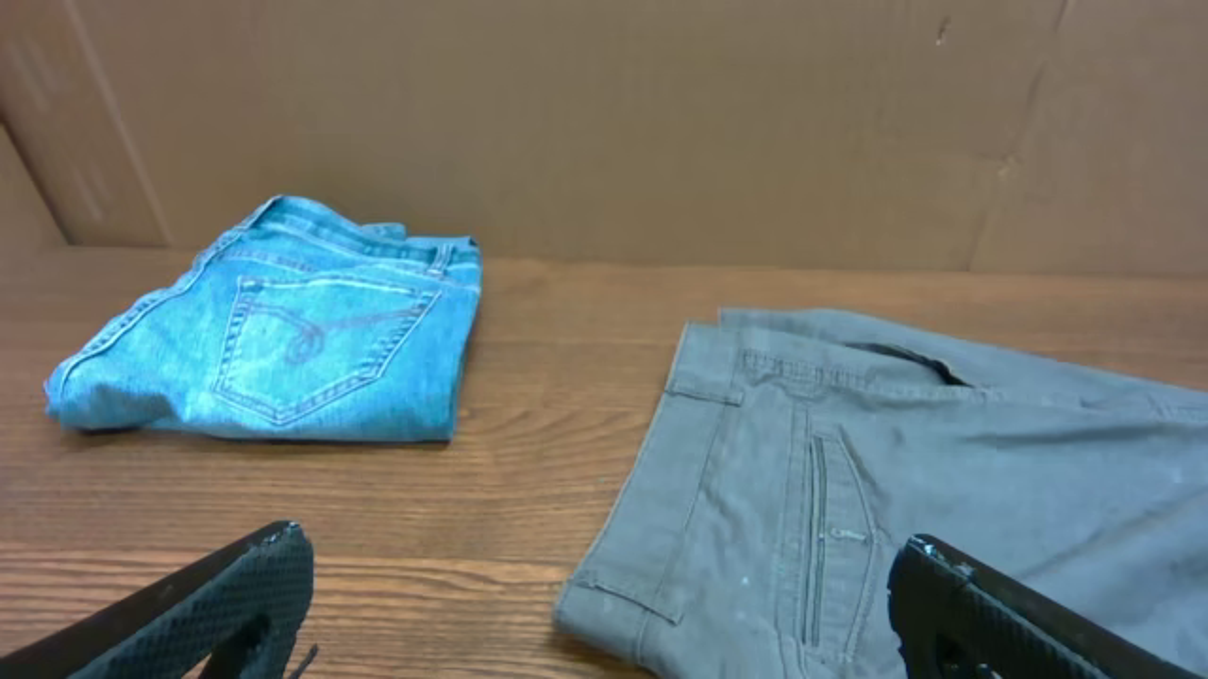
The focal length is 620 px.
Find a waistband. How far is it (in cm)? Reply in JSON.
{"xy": [299, 215], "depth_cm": 52.6}
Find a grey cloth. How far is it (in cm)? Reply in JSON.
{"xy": [857, 432], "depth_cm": 39.3}
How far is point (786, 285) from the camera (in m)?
0.583
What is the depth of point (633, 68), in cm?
52.6
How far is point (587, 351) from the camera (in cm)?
47.2
